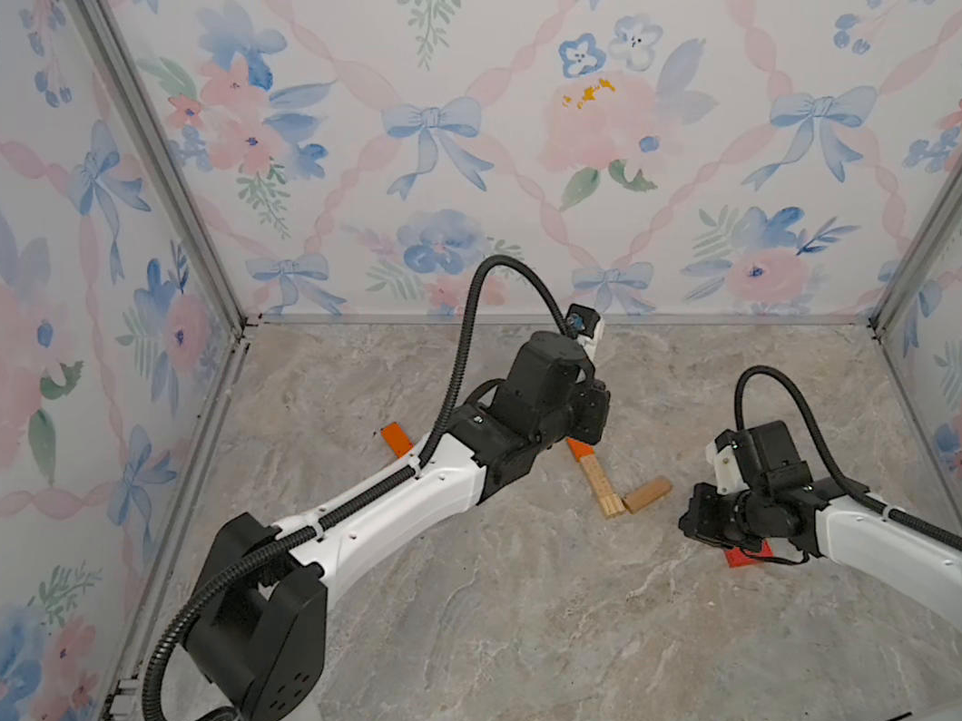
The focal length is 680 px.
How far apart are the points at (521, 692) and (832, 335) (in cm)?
82.7
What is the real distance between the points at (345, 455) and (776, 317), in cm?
82.1
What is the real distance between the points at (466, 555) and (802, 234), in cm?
76.2
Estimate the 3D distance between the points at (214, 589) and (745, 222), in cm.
98.1
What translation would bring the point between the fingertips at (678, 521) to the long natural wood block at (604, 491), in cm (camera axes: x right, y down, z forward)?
-9.0, -3.0, 8.2
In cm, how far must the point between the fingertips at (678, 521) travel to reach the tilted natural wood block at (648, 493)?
9.0
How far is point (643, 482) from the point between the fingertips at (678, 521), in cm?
11.2
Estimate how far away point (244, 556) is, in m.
0.48
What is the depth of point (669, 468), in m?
1.04
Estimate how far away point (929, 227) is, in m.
1.09
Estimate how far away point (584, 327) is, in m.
0.72
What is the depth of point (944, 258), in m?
1.11
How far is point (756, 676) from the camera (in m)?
0.85
